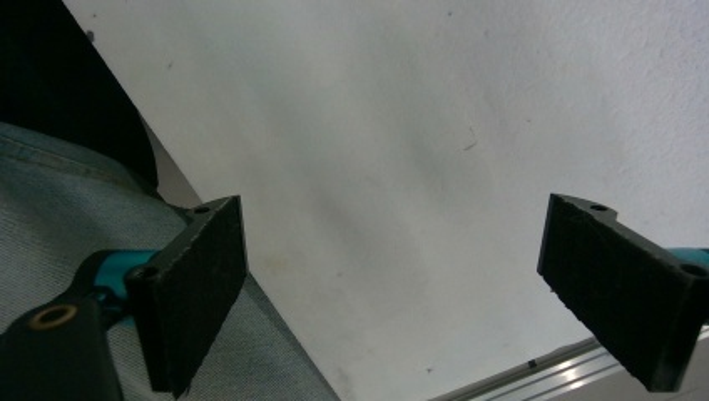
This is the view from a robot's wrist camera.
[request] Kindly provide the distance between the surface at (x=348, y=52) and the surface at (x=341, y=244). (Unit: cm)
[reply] roughly 7.6 centimetres
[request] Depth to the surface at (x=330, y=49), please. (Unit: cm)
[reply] roughly 13.2 centimetres
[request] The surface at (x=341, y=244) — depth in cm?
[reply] roughly 15.5 centimetres
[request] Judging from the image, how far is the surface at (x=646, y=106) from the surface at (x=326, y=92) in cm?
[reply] roughly 12.5 centimetres
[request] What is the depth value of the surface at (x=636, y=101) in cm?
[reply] roughly 14.1 centimetres
